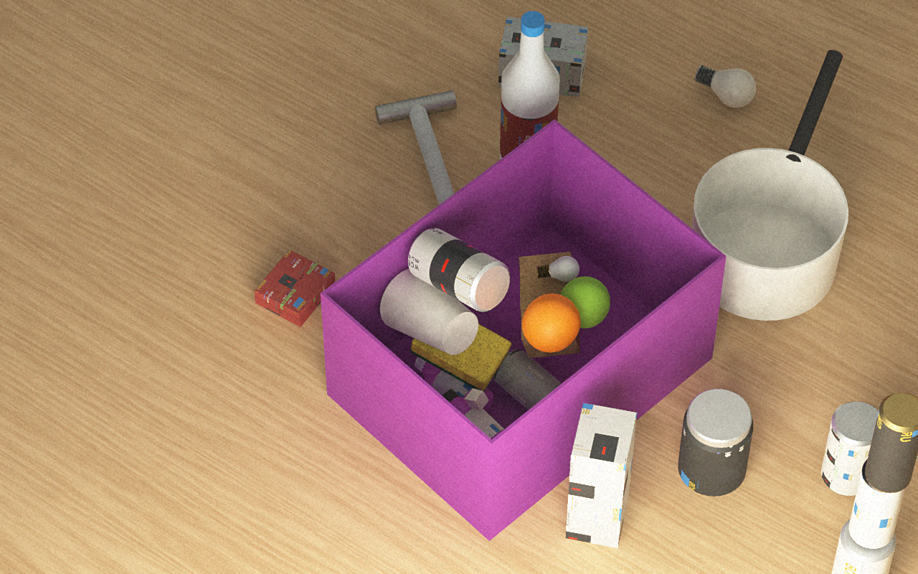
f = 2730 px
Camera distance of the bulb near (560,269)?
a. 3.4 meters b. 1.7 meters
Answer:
a
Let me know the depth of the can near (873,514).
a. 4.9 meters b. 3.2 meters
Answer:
b
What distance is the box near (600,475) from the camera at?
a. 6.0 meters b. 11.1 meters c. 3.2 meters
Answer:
c
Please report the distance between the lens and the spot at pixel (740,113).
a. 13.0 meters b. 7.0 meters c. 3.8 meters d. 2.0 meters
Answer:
c
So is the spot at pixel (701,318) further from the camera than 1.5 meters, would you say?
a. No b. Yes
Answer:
b
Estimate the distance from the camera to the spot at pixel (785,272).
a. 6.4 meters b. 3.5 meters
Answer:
b
